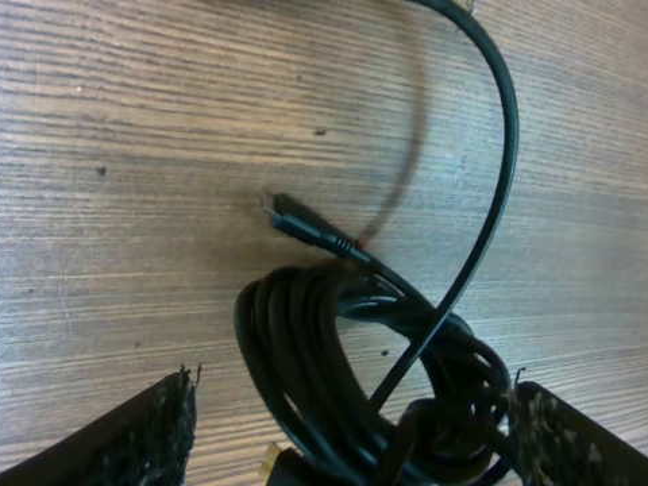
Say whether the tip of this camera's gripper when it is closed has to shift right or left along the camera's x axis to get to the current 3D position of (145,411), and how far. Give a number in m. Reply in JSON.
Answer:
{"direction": "left", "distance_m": 0.037}

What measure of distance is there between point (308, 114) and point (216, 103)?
0.03 metres

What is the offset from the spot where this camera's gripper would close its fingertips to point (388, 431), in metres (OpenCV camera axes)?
(0.011, 0.018, 0.024)

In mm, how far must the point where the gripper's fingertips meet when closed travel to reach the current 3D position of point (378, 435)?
30

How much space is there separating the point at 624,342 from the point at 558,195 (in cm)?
17.3

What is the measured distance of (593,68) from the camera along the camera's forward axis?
0.21 meters

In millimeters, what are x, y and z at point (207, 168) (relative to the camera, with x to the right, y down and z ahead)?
(-42, -27, 163)

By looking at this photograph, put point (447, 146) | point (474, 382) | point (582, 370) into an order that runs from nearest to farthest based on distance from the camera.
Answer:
point (474, 382) < point (447, 146) < point (582, 370)

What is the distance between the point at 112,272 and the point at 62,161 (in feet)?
0.14

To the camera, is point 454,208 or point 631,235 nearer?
point 454,208

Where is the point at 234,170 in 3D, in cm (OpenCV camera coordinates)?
(-3.3, -2.7, 16.7)

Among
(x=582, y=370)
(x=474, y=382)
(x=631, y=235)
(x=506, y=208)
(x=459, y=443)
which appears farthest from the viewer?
(x=582, y=370)

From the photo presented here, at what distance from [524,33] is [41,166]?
0.637 ft

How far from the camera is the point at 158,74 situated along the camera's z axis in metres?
0.15

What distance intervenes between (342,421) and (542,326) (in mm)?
206

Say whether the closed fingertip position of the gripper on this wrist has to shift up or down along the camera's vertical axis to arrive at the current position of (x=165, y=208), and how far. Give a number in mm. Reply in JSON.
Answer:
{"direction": "up", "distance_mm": 46}

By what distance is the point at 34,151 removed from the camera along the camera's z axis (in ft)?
0.47

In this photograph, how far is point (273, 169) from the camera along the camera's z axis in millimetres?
172

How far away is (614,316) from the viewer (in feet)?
0.99

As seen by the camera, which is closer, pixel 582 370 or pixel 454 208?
pixel 454 208

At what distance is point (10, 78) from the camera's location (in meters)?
0.13

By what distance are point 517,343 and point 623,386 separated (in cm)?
16.2

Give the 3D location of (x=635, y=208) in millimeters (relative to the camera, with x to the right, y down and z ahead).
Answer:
(198, -22, 261)

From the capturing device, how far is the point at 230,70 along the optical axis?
6.01 inches

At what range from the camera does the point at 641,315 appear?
31.4 cm

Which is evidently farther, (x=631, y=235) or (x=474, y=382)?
(x=631, y=235)

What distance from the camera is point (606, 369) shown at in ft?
1.08
